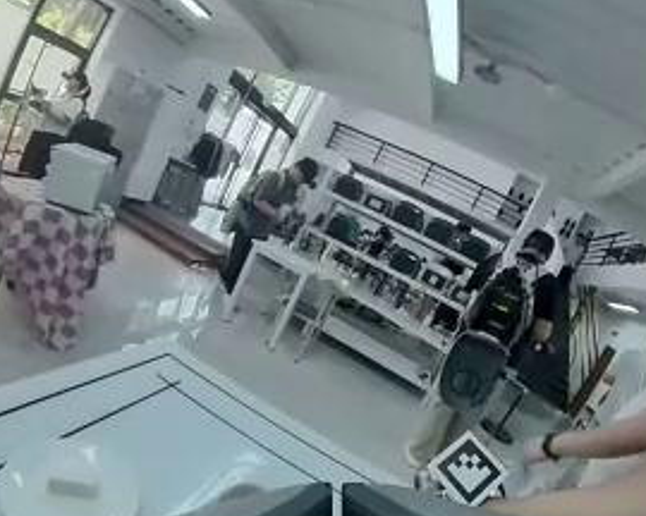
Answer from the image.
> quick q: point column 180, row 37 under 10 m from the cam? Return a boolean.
true
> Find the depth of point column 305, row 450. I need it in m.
0.59 m
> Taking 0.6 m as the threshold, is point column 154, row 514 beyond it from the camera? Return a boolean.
false
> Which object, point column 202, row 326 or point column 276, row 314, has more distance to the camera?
point column 276, row 314
